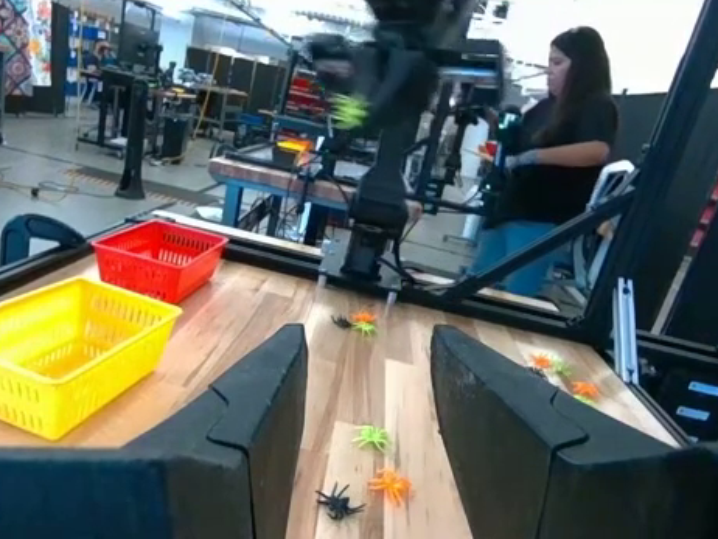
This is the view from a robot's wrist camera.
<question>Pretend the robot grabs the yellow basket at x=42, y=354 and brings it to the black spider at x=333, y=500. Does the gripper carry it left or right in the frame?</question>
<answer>Right</answer>
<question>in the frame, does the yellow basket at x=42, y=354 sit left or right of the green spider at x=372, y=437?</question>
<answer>Left</answer>
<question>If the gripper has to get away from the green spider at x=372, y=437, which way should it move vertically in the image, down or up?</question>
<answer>Up</answer>
